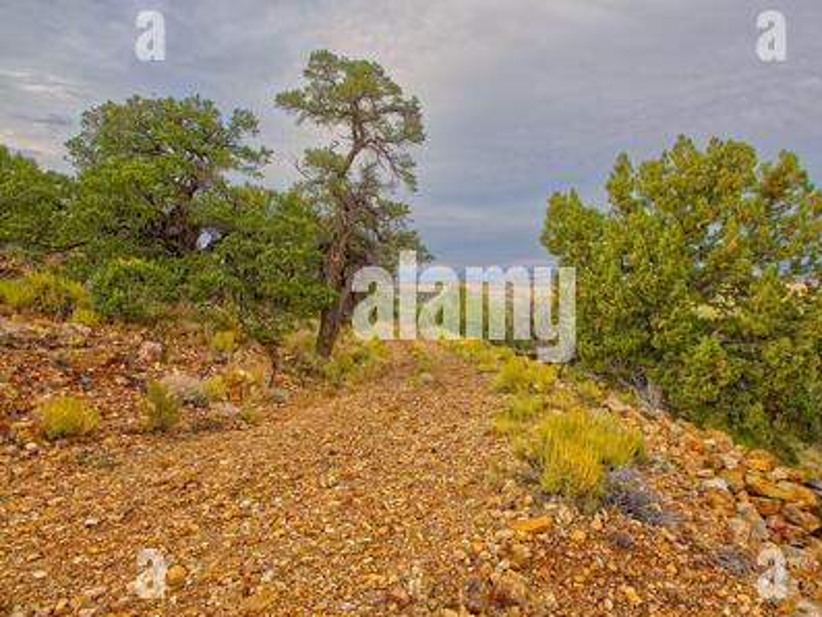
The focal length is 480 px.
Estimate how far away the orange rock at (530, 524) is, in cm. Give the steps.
Edges: (511, 525), (553, 521)
Physical span ≈ 34.8 cm
Span in pixels = √((553 − 511)² + (525 − 521)²) = 42 px
Depth = focal length × physical span / span in pixels = 480 × 34.8 / 42 = 397.7 cm
